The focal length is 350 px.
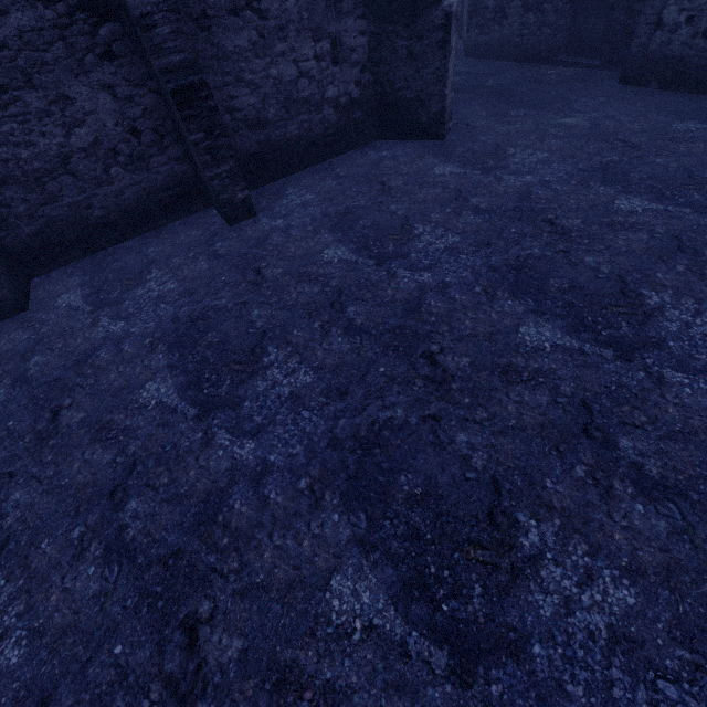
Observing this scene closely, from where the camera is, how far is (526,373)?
3.82 meters

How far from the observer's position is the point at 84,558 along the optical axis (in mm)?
3238

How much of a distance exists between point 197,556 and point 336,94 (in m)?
8.74

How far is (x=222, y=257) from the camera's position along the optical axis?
627cm

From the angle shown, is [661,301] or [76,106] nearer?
[661,301]

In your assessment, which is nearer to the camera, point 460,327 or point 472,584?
point 472,584

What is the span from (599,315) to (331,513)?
3771mm

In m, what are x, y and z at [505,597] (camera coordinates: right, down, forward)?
(1.12, 1.80, 2.61)

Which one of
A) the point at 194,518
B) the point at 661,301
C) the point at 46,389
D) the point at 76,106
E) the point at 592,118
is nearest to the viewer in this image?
the point at 194,518

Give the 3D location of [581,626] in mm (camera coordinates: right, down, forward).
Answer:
(1577, 1890, 2443)

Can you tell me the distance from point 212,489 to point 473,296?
3.85 m

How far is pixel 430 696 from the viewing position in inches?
91.8

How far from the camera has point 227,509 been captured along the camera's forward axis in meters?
3.34

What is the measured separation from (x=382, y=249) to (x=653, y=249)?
372cm

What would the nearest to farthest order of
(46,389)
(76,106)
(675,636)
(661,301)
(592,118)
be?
1. (675,636)
2. (661,301)
3. (46,389)
4. (76,106)
5. (592,118)

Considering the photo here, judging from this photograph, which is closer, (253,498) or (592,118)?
(253,498)

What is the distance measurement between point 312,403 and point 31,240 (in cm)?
648

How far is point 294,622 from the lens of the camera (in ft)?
8.85

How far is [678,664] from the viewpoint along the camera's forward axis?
2.26 metres

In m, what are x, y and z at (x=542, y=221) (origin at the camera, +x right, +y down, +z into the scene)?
(2.99, -2.08, 5.57)

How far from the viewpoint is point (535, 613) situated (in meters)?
2.53

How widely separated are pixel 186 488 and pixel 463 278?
168 inches

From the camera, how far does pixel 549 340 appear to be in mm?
4055
